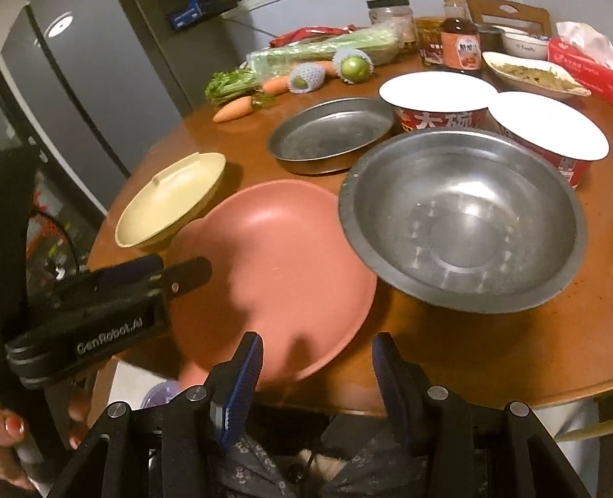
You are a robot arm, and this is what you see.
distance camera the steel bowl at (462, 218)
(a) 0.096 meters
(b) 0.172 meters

b

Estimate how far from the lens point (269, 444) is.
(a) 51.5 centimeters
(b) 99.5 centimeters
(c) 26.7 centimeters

c

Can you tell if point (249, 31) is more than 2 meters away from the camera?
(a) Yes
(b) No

b

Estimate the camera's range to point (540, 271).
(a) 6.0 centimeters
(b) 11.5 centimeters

b

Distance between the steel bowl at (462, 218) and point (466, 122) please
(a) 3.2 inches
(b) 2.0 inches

a

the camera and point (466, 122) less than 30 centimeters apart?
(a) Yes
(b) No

a

